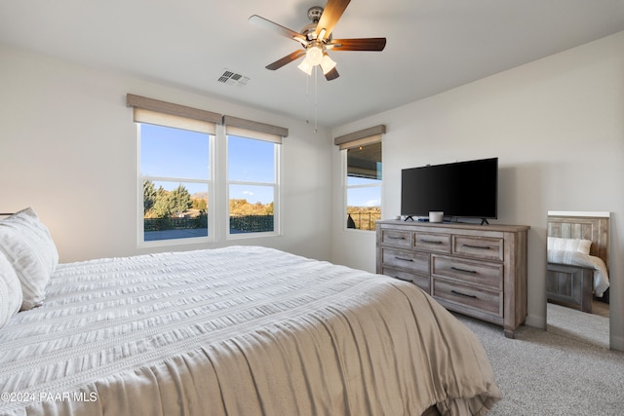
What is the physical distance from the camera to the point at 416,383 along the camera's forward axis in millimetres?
1092

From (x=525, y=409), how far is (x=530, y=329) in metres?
1.31

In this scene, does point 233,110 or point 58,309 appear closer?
point 58,309

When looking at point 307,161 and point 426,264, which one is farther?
point 307,161

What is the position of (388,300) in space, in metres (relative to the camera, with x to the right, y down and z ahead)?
(0.35, 0.43, 1.17)

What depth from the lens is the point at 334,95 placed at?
3.27 meters

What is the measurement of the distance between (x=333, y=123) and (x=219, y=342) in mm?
4091

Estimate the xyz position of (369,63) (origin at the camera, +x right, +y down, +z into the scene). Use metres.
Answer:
(0.57, -1.43, 2.53)

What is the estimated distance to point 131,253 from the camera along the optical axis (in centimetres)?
286

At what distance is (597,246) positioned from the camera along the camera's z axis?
2.22m

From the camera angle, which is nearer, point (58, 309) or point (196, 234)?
point (58, 309)

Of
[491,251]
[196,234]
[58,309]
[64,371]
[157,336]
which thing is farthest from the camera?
[196,234]

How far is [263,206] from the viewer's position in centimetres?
400

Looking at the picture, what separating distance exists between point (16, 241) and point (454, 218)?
362 centimetres

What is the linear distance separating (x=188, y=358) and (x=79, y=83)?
3.22 metres

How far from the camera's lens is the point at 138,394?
24.0 inches

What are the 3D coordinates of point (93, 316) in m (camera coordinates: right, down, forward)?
(-0.84, 0.41, 0.97)

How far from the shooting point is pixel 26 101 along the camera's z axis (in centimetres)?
236

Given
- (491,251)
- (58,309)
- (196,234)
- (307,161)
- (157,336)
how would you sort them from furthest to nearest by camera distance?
(307,161)
(196,234)
(491,251)
(58,309)
(157,336)

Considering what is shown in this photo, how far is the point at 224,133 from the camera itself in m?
3.50

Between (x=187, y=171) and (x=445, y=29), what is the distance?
10.3 feet

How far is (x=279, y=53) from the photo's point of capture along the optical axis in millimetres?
2377

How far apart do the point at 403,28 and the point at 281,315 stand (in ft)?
7.50
